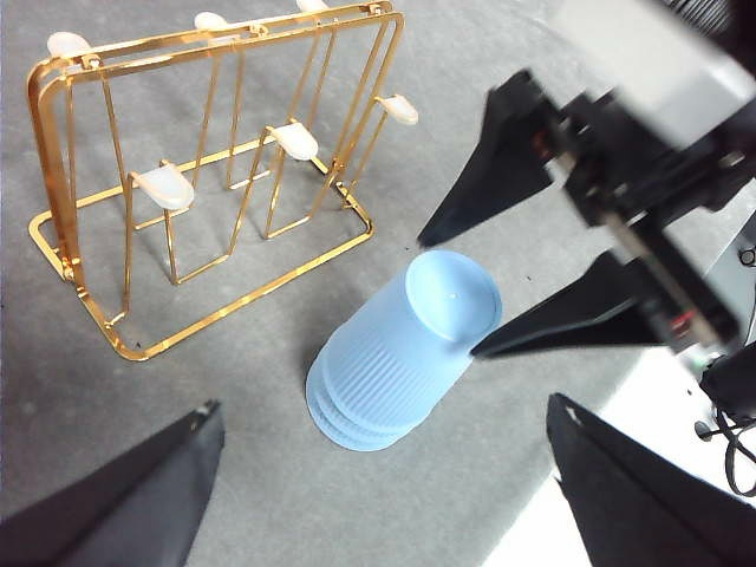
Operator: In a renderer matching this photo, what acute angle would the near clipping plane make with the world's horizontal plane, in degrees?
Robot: about 38 deg
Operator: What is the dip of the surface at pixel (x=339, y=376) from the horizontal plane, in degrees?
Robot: about 85 deg
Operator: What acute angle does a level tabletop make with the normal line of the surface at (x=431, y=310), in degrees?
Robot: about 84 deg
